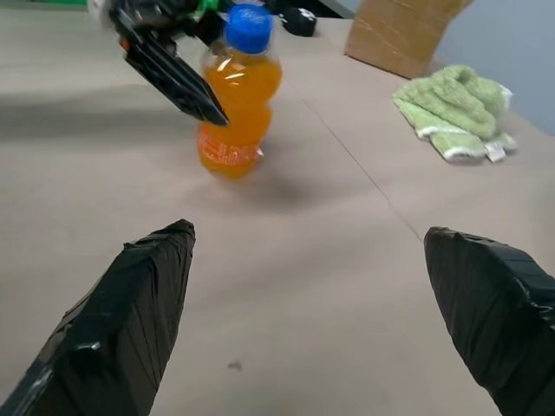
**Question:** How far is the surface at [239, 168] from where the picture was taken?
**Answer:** approximately 30.8 cm

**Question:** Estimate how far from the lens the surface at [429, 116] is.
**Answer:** approximately 44.2 cm

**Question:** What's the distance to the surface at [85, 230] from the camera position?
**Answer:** approximately 24.6 cm

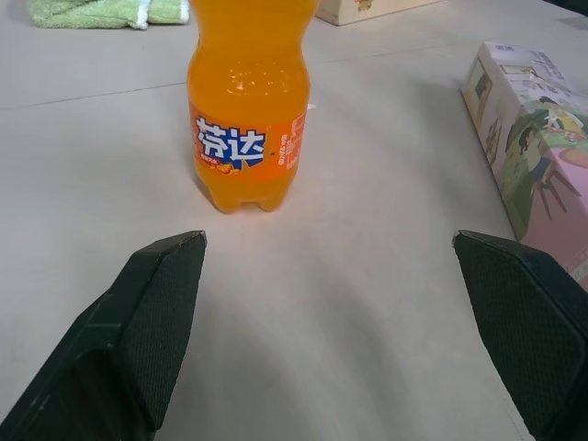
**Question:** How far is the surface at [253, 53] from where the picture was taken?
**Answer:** approximately 14.0 cm

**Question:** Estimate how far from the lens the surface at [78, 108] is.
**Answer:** approximately 25.0 cm

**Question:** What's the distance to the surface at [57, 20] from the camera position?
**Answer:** approximately 32.5 cm

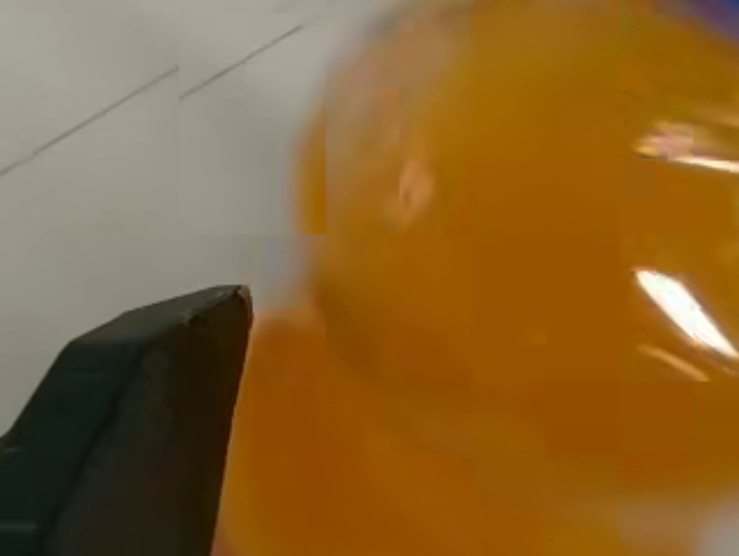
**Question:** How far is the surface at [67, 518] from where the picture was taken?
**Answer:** approximately 6.4 cm

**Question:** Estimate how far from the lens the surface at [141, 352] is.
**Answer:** approximately 7.7 cm

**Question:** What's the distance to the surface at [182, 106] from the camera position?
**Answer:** approximately 24.9 cm

